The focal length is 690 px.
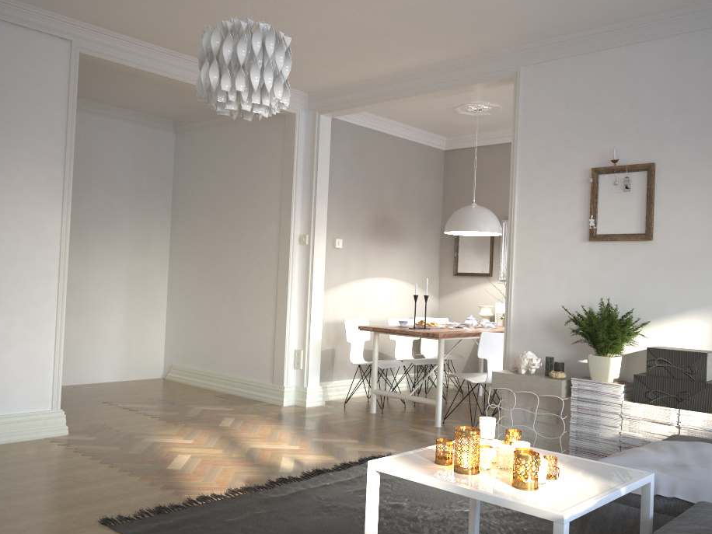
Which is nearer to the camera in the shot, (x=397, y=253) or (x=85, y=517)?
(x=85, y=517)

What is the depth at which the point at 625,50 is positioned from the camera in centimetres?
432

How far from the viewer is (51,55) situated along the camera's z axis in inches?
180

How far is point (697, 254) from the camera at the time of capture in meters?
3.98

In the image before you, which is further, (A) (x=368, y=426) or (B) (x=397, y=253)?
(B) (x=397, y=253)

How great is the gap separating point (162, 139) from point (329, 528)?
540 centimetres

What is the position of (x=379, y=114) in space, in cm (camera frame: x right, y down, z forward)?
(23, -150, 680)

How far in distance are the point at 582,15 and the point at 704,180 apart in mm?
1222

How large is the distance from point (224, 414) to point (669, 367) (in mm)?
3368

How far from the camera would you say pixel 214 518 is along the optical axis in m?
3.16

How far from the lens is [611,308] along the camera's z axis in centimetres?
401

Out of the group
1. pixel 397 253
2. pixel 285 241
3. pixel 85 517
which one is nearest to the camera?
pixel 85 517

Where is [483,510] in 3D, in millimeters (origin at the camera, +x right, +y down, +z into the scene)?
(638, 1214, 3440)

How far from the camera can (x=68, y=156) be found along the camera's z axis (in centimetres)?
466

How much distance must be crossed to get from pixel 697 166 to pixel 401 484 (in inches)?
98.1

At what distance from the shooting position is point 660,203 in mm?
4132

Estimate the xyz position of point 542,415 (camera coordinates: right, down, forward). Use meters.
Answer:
(1.23, 0.98, 4.55)

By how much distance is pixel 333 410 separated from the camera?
597 centimetres

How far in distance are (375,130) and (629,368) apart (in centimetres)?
371

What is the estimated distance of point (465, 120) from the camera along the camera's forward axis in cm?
690

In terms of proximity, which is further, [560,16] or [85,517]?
[560,16]

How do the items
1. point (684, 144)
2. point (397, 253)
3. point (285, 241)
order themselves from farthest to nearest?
point (397, 253)
point (285, 241)
point (684, 144)

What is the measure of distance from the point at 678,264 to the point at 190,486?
9.92ft
